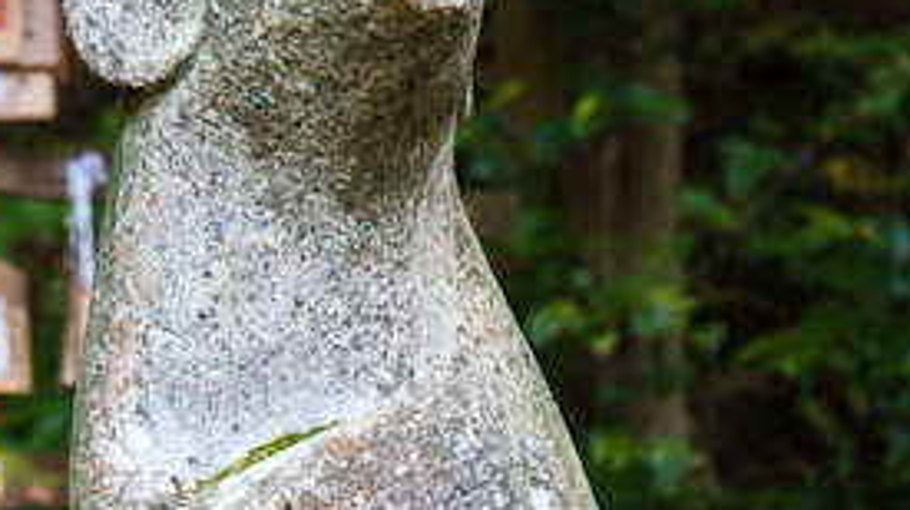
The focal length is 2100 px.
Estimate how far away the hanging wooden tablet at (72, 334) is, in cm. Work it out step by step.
Edge pixels: (76, 268), (65, 389)
Physical span ≈ 20.7 cm
Span in pixels = sqrt((76 - 65)^2 + (389 - 268)^2) = 121 px
Depth = focal length * physical span / span in pixels = 2100 * 20.7 / 121 = 359.3 cm
